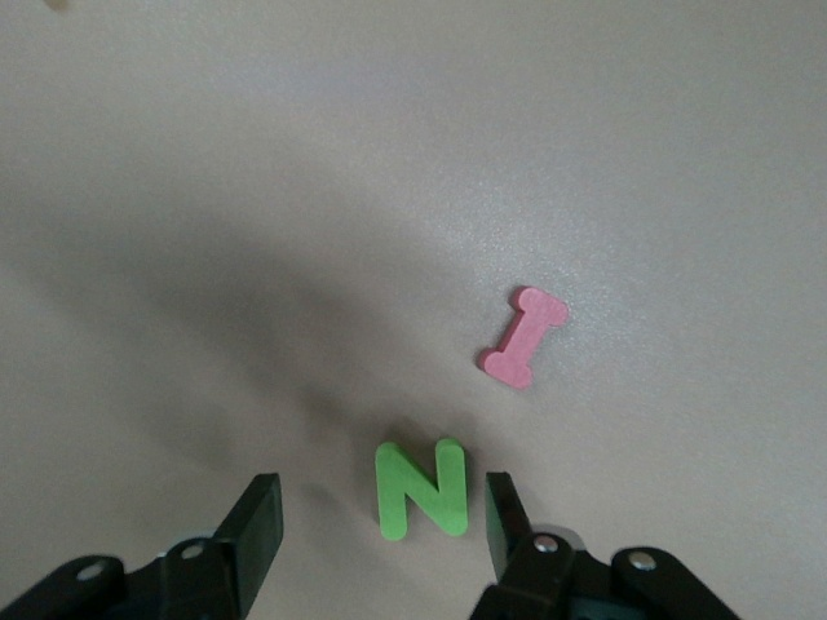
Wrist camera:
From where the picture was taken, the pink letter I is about 16 centimeters away.
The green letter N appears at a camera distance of 16 centimeters.
